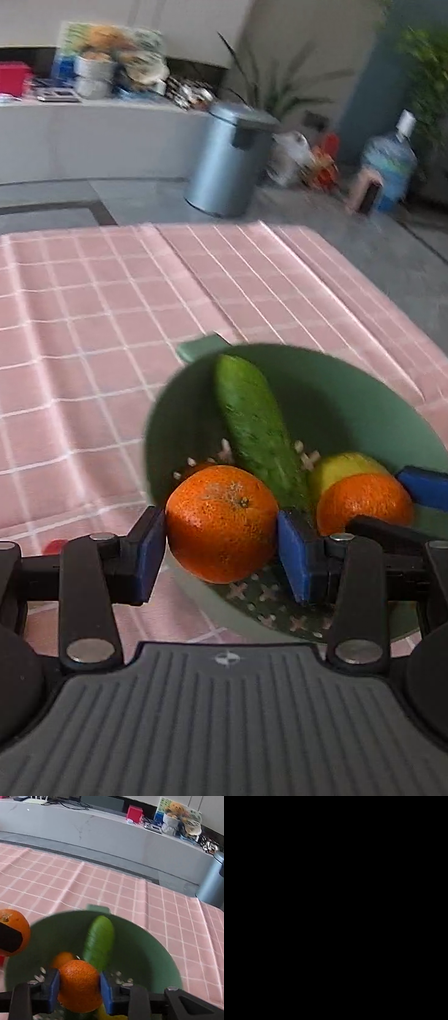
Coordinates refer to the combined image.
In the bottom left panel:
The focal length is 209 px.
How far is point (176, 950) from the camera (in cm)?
36.4
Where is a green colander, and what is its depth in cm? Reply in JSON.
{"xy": [156, 957], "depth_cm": 25.4}
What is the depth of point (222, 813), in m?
1.321
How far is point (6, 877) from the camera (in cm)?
44.7
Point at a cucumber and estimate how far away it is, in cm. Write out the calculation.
Pixel: (99, 942)
Endpoints: (86, 939), (112, 947)
Apparent span = √((112 − 86)² + (947 − 939)²) = 27 px
Real span ≈ 3.4 cm
Depth = focal length × real span ÷ apparent span = 209 × 3.4 ÷ 27 = 26.3 cm
